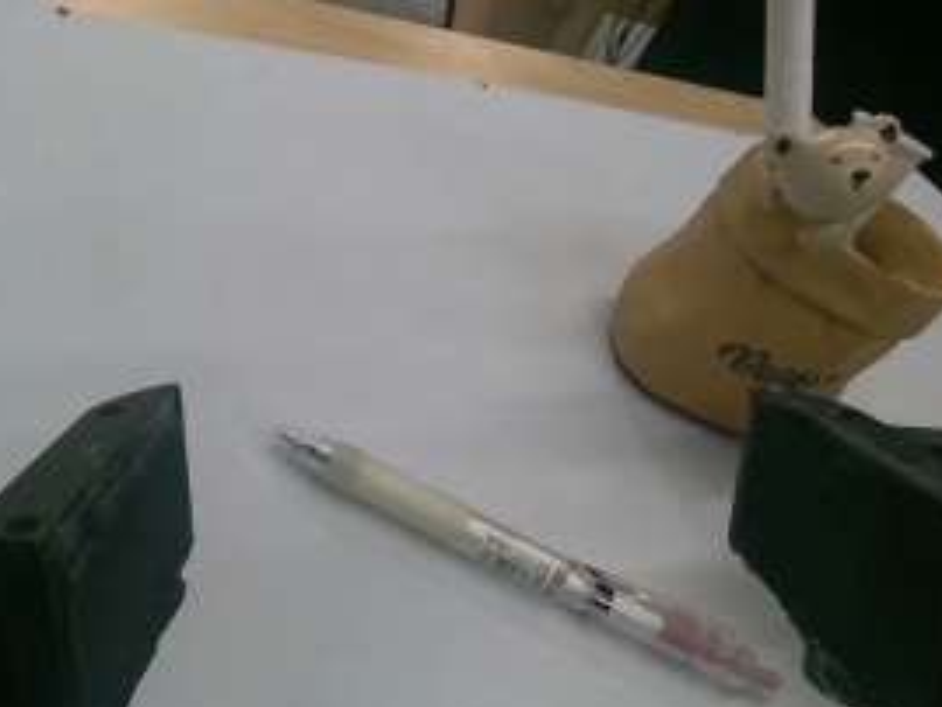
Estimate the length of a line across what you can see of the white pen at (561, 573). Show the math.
Real size ~ 14.9 cm
Edges: (278, 432), (779, 683)
Size in pixels = sqrt((779 - 278)**2 + (683 - 432)**2) = 560 px
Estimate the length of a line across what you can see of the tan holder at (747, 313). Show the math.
Real size ~ 7.2 cm
Edges: (693, 215), (852, 374)
Size in pixels = sqrt((852 - 693)**2 + (374 - 215)**2) = 225 px
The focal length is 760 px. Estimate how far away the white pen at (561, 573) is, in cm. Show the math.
Distance = focal length * real size / size in pixels = 760 * 14.9 / 560 = 20.2 cm
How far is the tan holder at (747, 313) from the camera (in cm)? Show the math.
Distance = focal length * real size / size in pixels = 760 * 7.2 / 225 = 24.3 cm
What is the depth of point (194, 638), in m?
0.160
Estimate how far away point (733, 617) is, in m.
0.220
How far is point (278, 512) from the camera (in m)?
0.187
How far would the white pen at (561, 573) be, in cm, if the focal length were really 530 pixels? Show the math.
Distance = focal length * real size / size in pixels = 530 * 14.9 / 560 = 14.1 cm
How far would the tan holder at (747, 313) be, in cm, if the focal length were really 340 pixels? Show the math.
Distance = focal length * real size / size in pixels = 340 * 7.2 / 225 = 10.9 cm
